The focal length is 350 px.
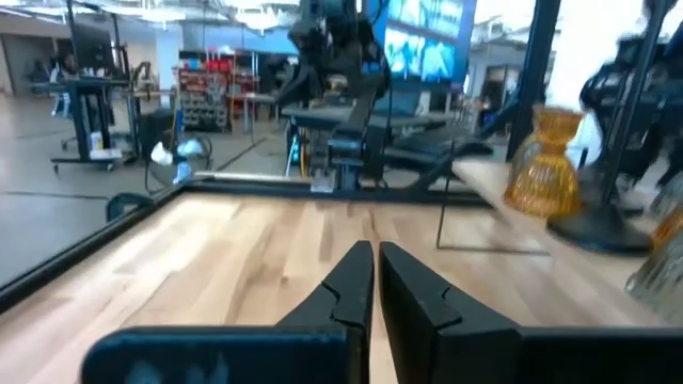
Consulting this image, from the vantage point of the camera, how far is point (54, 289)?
1.062 ft

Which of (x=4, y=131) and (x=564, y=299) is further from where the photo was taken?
(x=4, y=131)

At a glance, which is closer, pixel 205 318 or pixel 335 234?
pixel 205 318

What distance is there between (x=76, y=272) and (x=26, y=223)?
2151mm

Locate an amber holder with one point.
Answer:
[544, 160]

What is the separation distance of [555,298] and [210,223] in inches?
16.19

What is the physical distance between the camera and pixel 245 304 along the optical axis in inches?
12.64

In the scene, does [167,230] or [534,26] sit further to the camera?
[534,26]

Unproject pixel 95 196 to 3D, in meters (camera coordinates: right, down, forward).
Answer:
(-1.611, 0.011, 2.213)

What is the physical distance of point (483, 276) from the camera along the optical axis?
0.378 metres

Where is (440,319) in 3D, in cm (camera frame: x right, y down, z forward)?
(1.7, 2.2, 6.1)

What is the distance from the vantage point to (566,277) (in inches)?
15.10

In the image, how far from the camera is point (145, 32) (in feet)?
10.611

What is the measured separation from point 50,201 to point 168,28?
6.417ft

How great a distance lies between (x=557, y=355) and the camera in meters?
0.036

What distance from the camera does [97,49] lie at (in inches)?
115.81

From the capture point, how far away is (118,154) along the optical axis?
9.322ft

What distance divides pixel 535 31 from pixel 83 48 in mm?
3486
